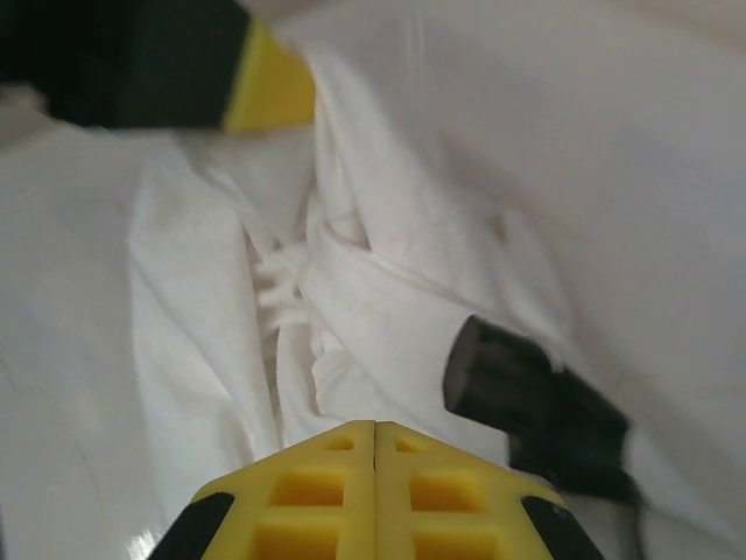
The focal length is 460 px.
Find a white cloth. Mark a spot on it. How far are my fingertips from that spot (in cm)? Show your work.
Where the fingertips would meet: at (377, 444), depth ≈ 9.4 cm
White cloth: at (311, 267), depth ≈ 19.0 cm
Ahead = object depth - fingertip depth = 19.0 - 9.4 = 9.6 cm
Right of the fingertips ≈ -2.6 cm
Down from the fingertips ≈ -3.9 cm
Distance = sqrt(ahead^2 + right^2 + down^2) = sqrt(9.6^2 + (-2.6)^2 + (-3.9)^2) = 10.7 cm
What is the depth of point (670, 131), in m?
0.38
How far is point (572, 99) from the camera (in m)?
0.42
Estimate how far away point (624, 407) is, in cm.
26.5
